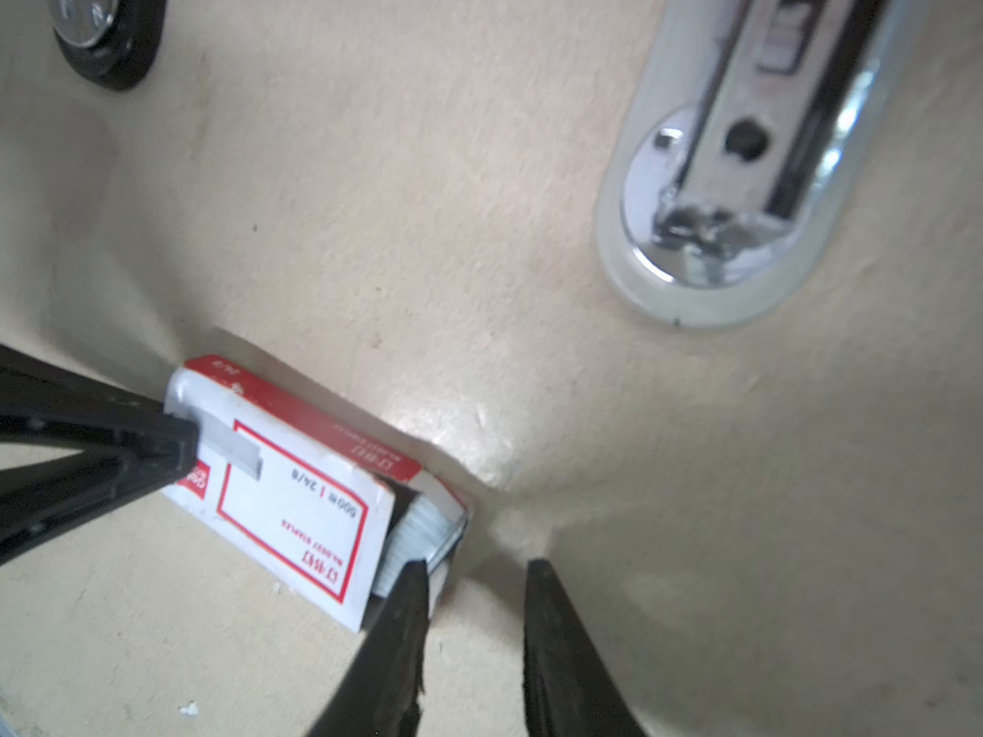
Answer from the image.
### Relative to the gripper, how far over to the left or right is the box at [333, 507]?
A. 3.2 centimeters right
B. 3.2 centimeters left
B

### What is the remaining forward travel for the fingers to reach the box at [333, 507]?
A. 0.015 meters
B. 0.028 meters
A

